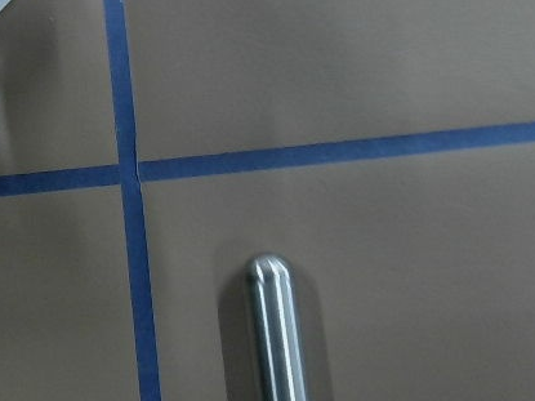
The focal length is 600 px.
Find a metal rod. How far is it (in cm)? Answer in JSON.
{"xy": [275, 328], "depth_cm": 26.5}
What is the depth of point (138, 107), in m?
0.288
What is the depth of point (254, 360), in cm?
27.3
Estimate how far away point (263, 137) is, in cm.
28.5
